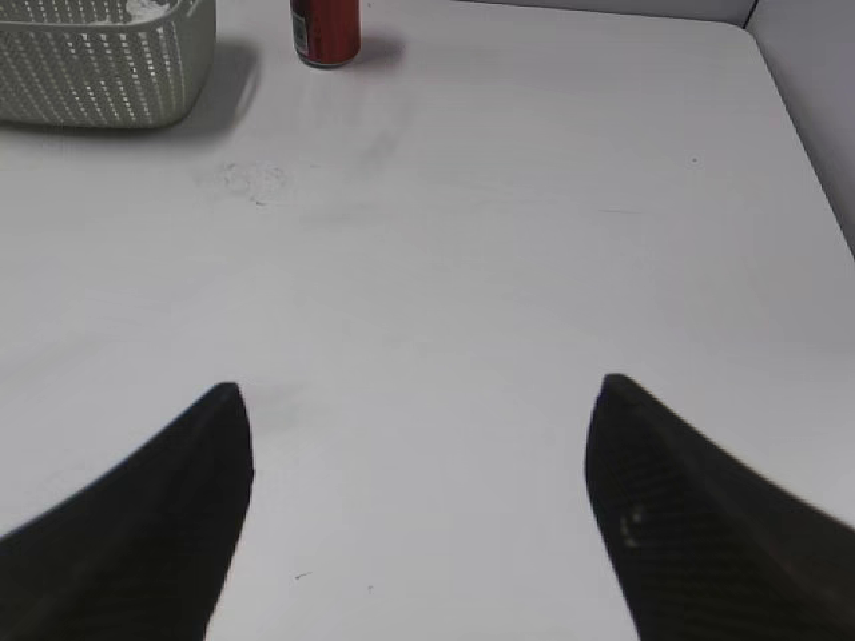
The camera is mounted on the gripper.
How far across, left or right, is the basket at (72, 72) from the jaws?
(A) right 0.22 m
(B) left 0.22 m
(B) left 0.22 m
Does the TCP fall short of the basket after 0.8 m along its heading?
(A) Yes
(B) No
(B) No
